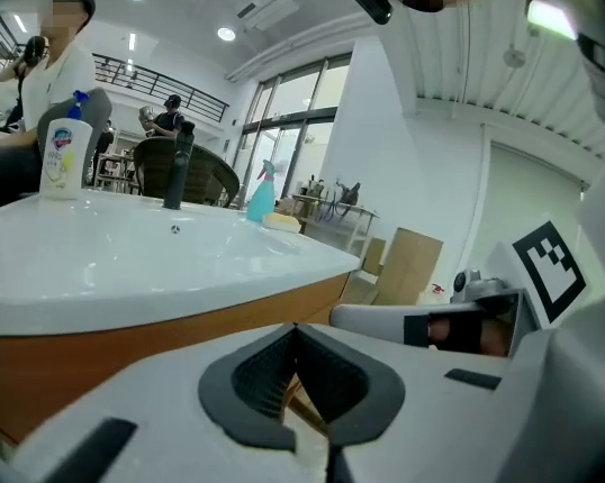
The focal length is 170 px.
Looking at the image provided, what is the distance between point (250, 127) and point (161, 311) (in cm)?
564.7

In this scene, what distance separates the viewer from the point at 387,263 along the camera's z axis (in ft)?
6.941

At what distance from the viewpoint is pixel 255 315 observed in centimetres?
15.9

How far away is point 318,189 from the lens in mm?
2000

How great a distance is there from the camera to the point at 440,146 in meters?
1.708

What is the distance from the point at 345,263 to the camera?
31.2cm

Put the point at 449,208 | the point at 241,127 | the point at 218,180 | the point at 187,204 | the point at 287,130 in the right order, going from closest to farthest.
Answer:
the point at 187,204
the point at 218,180
the point at 449,208
the point at 287,130
the point at 241,127

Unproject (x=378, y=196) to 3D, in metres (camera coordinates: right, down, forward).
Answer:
(1.058, -0.628, 2.215)

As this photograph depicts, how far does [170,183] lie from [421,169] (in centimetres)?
256.2

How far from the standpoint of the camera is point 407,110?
1.799 m

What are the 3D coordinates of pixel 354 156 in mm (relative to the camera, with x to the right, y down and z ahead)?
(812, -1298, 2389)

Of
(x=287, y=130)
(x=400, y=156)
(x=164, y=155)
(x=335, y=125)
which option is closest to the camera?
(x=164, y=155)

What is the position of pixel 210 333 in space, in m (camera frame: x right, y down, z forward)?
(-0.075, 0.077, 0.120)

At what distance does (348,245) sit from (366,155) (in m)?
1.481

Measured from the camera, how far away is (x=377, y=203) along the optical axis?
7.307 feet

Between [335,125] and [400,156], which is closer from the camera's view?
[400,156]

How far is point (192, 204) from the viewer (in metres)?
0.406

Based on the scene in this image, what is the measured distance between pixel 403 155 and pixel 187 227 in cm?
260.7

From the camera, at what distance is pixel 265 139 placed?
4028 millimetres

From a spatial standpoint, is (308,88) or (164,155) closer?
(164,155)

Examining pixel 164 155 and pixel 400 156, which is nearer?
pixel 164 155

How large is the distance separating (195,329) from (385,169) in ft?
8.599

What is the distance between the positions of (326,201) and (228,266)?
1816 millimetres
